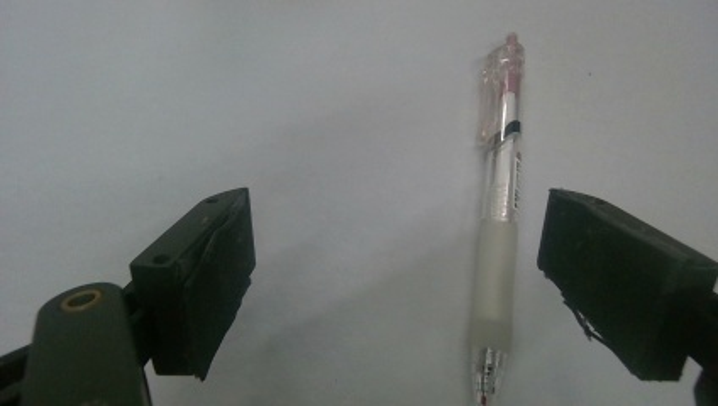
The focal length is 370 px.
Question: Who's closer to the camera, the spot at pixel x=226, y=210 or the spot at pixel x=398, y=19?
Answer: The spot at pixel x=226, y=210.

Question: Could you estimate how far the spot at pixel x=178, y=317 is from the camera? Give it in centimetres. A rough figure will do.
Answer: It's about 6 cm away.

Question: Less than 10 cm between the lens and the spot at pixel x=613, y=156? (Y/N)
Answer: N

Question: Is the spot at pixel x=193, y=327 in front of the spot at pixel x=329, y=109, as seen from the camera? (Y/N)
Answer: Y

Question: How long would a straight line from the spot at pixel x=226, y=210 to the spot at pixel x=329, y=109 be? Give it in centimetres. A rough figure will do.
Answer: Close to 8 cm.

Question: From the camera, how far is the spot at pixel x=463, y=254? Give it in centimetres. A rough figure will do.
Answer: The spot at pixel x=463, y=254 sits about 12 cm away.

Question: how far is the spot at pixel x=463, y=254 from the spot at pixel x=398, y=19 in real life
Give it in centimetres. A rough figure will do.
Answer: That's roughly 12 cm.

